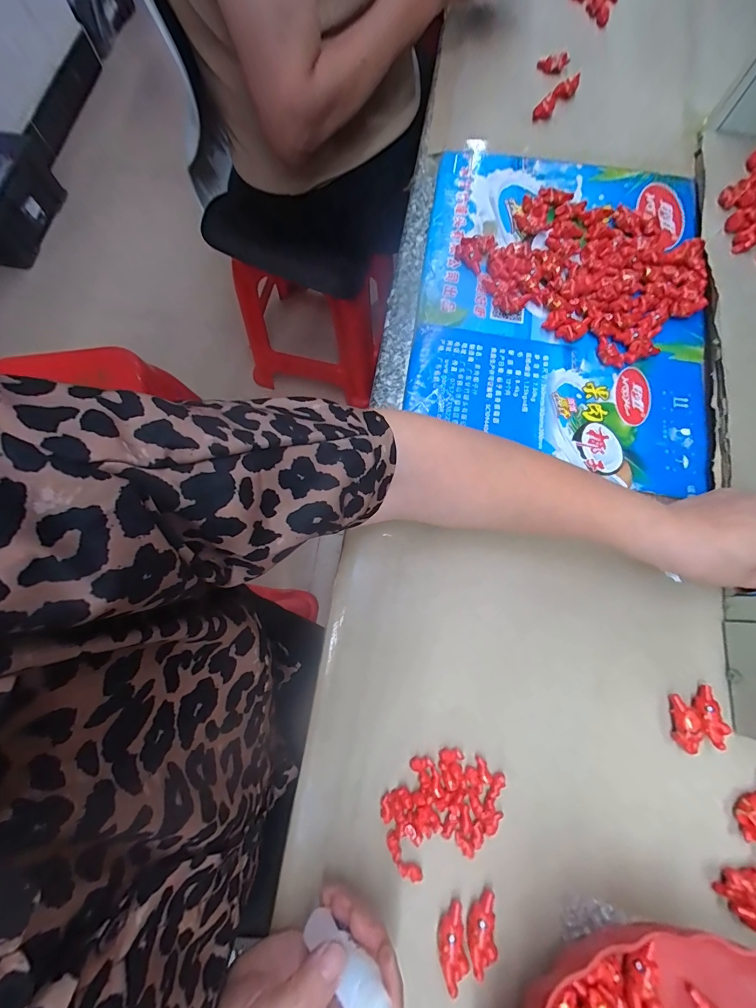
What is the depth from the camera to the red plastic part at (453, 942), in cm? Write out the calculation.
Edge pixels: (447, 907), (457, 997)
Physical span across the line of sight ~ 6.0 cm
Apparent span = sqrt((457 - 447)**2 + (997 - 907)**2) = 91 px
Focal length ~ 390 px
Depth = focal length * physical span / apparent span = 390 * 6.0 / 91 = 25.7 cm
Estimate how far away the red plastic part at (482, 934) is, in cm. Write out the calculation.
Edge pixels: (479, 895), (484, 978)
Physical span across the line of sight ~ 5.5 cm
Apparent span = sqrt((484 - 479)**2 + (978 - 895)**2) = 83 px
Depth = focal length * physical span / apparent span = 390 * 5.5 / 83 = 25.8 cm
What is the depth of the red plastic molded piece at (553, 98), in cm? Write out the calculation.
Edge pixels: (532, 120), (580, 76)
Physical span across the line of sight ~ 7.9 cm
Apparent span = sqrt((580 - 532)**2 + (120 - 76)**2) = 65 px
Depth = focal length * physical span / apparent span = 390 * 7.9 / 65 = 47.4 cm
